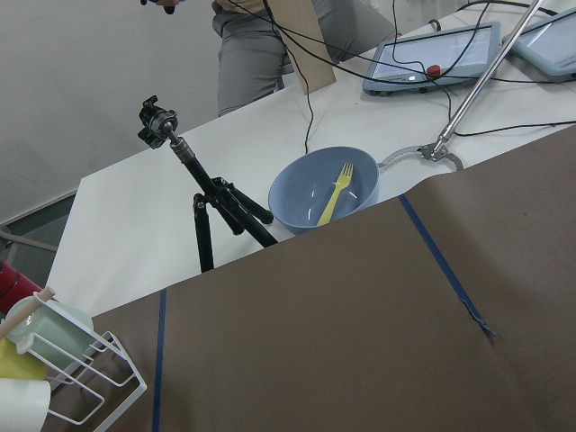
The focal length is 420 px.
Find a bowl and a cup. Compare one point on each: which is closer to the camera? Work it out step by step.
Bowl: at (301, 191), depth ≈ 77.1 cm
Cup: at (24, 398), depth ≈ 45.7 cm
Comparison: 45.7 < 77.1
Closer to the camera: cup
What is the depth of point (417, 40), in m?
1.050
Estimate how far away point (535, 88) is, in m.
0.825
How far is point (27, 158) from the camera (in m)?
2.394
